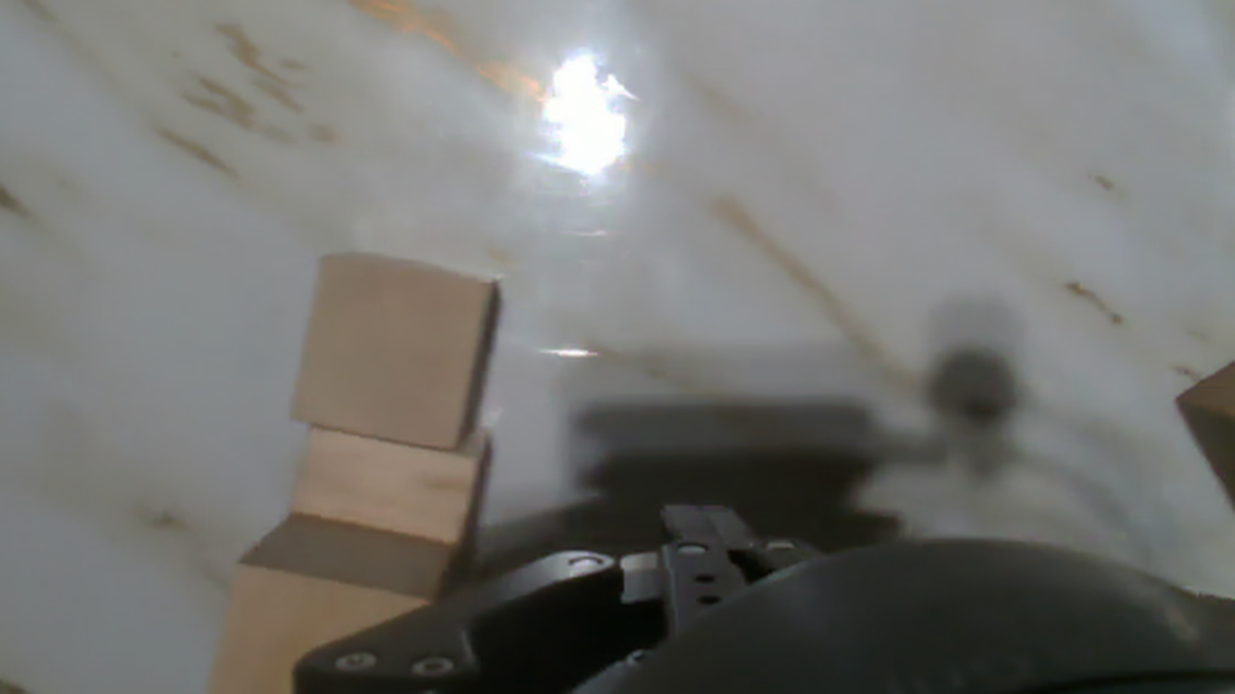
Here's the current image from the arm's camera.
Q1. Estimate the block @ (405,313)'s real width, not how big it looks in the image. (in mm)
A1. 50 mm

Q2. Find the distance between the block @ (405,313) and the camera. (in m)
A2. 0.286 m

